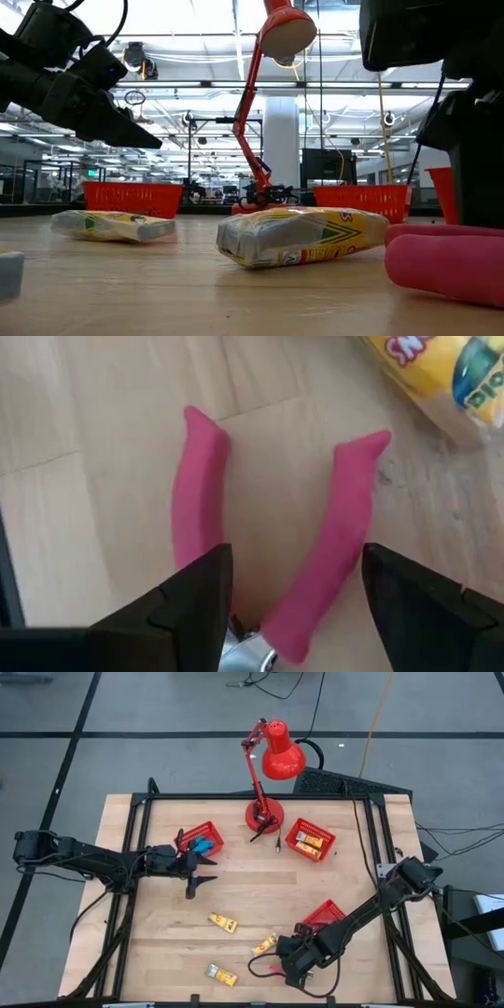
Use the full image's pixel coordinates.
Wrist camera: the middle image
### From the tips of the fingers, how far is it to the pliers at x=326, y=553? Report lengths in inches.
0.4

